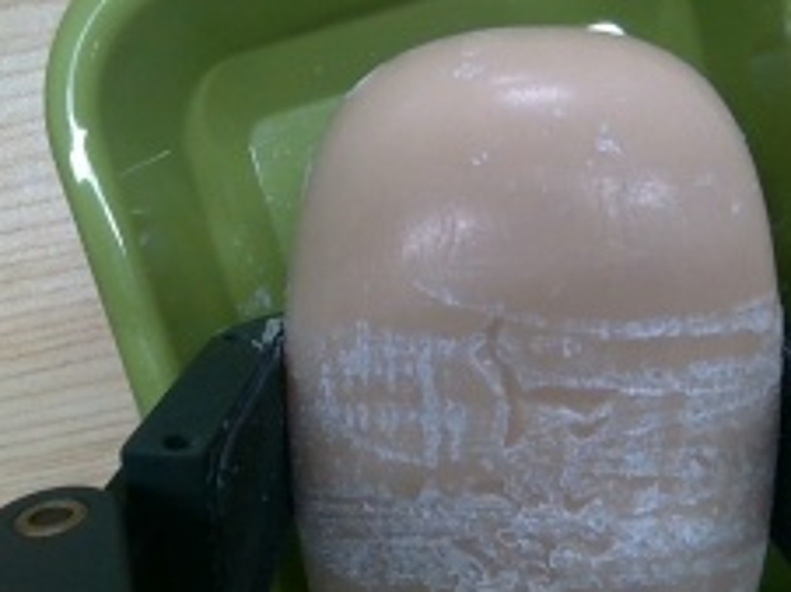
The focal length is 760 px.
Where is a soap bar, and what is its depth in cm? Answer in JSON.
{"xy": [533, 317], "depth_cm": 6.9}
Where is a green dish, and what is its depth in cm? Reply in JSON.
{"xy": [218, 40], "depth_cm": 10.0}
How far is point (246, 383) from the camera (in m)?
0.078
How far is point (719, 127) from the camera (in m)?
0.077
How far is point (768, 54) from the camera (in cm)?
8.7
